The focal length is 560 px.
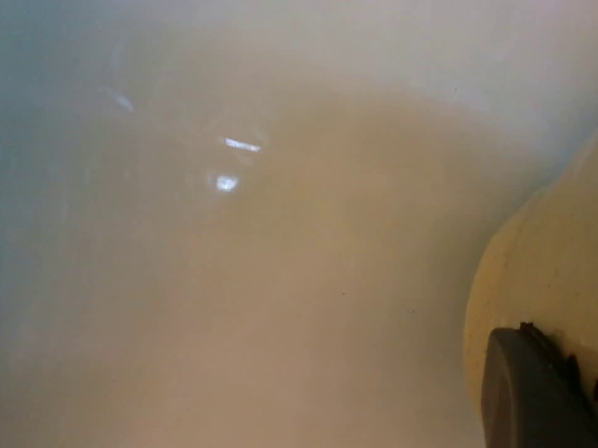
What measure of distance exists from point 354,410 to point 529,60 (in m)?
0.194

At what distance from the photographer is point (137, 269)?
203 mm

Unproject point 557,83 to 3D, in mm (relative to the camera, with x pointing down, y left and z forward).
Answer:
(-74, -135, 289)

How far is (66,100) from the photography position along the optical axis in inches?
7.85

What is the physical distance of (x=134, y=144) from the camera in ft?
0.677

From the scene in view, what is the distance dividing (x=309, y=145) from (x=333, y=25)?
2.13 inches

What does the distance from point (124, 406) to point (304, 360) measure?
2.63 inches

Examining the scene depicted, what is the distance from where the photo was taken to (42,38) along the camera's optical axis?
19.8cm

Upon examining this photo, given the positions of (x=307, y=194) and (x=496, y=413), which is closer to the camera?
(x=496, y=413)

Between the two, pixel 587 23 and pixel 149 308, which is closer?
pixel 149 308

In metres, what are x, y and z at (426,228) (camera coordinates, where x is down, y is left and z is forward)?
(0.002, -0.056, 0.244)

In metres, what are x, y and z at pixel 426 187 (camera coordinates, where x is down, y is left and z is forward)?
(-0.016, -0.057, 0.247)

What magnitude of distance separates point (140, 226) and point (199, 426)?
75 mm

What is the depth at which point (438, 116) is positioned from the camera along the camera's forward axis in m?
0.256

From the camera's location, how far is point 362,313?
0.762 ft

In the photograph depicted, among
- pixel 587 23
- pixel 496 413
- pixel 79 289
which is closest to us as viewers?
pixel 496 413

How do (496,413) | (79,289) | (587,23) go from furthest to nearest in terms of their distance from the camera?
(587,23), (79,289), (496,413)

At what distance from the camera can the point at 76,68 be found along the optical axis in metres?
0.202

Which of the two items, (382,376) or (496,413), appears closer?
(496,413)

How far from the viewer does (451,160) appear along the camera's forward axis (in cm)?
25.4

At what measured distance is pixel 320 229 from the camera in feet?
0.755

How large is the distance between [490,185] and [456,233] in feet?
0.104

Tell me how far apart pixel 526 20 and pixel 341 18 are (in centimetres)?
10.7
